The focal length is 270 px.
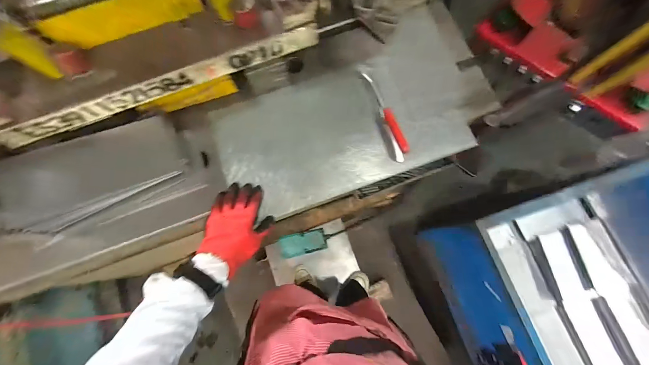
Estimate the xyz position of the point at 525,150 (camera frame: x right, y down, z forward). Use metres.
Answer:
(1.072, -0.168, 1.457)

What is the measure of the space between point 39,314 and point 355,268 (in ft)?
4.264

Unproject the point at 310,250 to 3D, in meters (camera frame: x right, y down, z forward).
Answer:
(-0.065, 0.311, 1.247)

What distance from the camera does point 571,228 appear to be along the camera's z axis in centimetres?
108.9

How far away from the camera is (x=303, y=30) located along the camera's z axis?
0.487 m

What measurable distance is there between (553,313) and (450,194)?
25.78 inches

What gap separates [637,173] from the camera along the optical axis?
125.5cm

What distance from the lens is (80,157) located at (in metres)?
0.492

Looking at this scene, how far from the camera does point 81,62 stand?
45.7 centimetres

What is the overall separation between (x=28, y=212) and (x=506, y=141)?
1.926 m

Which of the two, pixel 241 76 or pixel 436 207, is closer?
pixel 241 76

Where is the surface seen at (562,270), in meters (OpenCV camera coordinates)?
(0.994, 0.370, 1.143)

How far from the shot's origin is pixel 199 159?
1.810 ft

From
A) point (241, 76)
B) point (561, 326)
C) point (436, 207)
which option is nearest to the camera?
point (241, 76)

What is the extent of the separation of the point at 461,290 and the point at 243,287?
97.7 cm

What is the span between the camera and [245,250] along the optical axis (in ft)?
1.364

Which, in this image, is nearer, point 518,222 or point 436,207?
point 518,222

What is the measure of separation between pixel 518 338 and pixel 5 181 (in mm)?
1315

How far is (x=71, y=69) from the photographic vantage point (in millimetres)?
449

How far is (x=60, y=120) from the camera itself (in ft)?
1.539

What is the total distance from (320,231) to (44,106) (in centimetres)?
102.2

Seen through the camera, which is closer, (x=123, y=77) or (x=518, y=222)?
(x=123, y=77)

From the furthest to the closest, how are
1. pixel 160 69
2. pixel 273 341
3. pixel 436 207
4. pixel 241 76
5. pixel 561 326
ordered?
pixel 436 207
pixel 561 326
pixel 241 76
pixel 160 69
pixel 273 341
